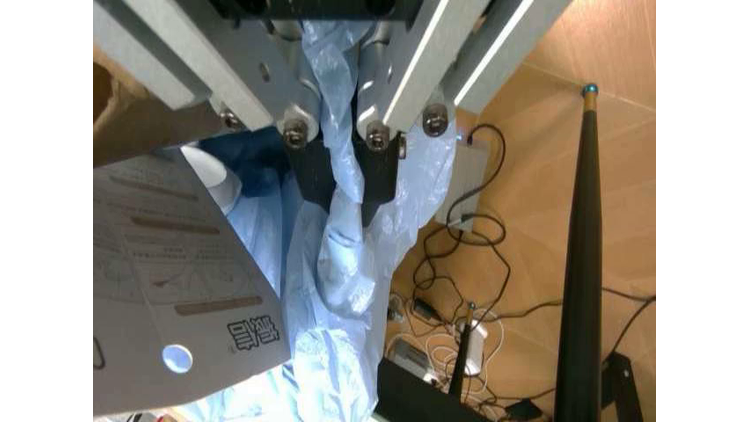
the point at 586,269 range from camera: 419 mm
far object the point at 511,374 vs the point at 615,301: The point at 511,374
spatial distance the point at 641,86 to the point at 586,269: 475 mm
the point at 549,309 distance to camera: 1063 mm
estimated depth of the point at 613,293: 931 mm
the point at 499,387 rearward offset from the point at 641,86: 757 mm
